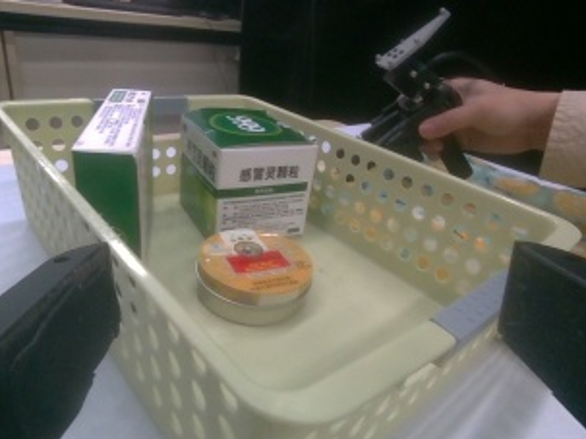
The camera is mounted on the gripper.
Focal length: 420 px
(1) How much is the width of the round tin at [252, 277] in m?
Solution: I'd estimate 0.067 m.
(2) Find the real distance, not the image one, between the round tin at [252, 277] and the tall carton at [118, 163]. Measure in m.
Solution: It's about 0.095 m.
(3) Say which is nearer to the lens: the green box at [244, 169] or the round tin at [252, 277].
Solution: The round tin, I think.
